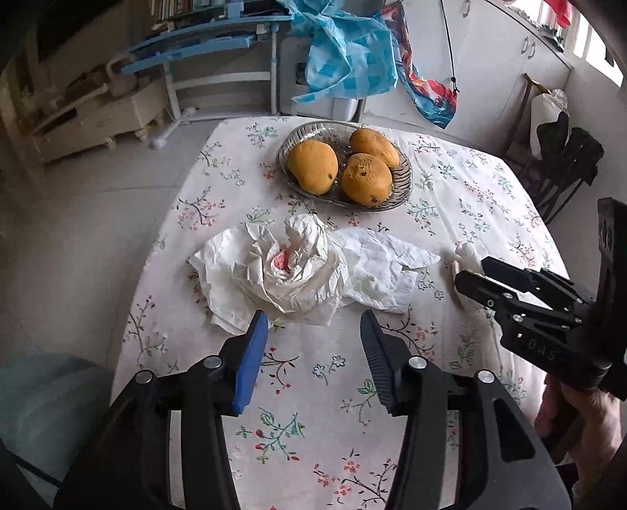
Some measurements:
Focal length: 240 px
- Point to the flatter tissue.
- (380, 270)
- Find the large crumpled wad. Give the pixel, then the depth in cm.
- (285, 270), 16 centimetres
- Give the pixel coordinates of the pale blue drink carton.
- This photo doesn't show any pale blue drink carton.
- What distance separates pixel (339, 230) from the camera? A rough figure will do.
- It's about 21 centimetres away.
